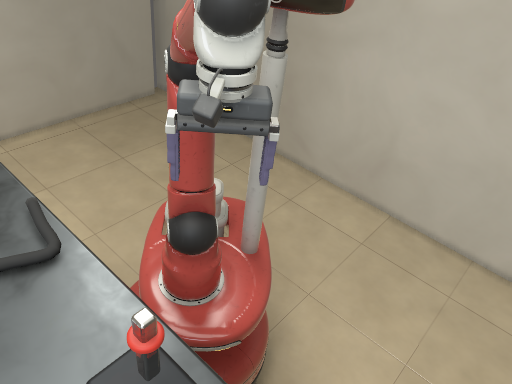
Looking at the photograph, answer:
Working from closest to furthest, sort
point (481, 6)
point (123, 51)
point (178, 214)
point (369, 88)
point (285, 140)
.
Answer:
point (178, 214)
point (481, 6)
point (369, 88)
point (285, 140)
point (123, 51)

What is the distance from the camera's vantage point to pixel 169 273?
0.95 metres

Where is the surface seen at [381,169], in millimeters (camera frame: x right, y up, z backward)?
(584, 105, -1913)

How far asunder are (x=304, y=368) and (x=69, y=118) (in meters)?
1.90

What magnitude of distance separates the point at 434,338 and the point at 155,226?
3.440 ft

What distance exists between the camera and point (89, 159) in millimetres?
2089

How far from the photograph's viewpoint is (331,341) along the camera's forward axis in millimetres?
1403

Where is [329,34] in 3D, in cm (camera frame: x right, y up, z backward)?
(32.4, 69.5, -181.2)

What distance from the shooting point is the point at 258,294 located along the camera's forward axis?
1.04 metres

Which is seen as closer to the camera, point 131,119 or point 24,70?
point 24,70

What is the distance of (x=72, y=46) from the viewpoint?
2186 mm

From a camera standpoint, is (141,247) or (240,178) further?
(240,178)

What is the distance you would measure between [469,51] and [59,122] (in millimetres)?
2075

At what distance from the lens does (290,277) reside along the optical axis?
1610 millimetres

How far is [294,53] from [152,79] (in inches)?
44.08

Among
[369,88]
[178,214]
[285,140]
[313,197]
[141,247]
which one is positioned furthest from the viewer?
[285,140]

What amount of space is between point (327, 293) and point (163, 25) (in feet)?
6.28

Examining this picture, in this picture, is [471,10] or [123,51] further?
[123,51]

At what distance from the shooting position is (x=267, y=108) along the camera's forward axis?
481mm

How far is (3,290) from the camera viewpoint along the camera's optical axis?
590mm

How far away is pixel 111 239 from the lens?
166.9 centimetres

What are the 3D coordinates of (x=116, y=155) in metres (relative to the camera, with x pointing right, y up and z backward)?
(-0.727, 0.190, -2.142)

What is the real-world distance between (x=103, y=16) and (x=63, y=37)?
0.25 m
